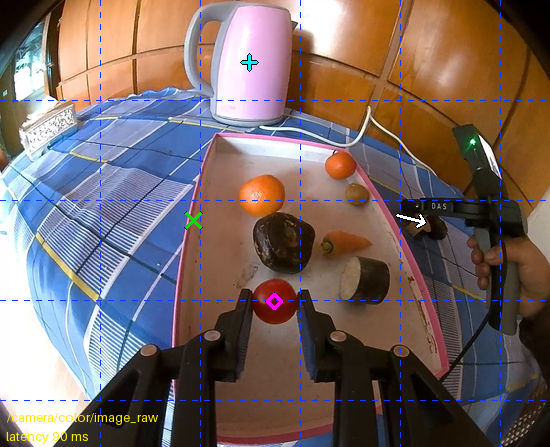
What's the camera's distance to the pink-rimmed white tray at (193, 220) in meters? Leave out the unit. 0.154
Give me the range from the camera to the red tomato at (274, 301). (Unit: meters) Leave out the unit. 0.106
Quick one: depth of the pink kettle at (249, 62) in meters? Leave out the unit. 0.244
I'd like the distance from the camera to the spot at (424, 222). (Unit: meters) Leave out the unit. 0.228
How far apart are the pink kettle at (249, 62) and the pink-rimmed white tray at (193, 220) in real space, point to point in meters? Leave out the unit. 0.281
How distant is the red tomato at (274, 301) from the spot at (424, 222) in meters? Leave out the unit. 0.243
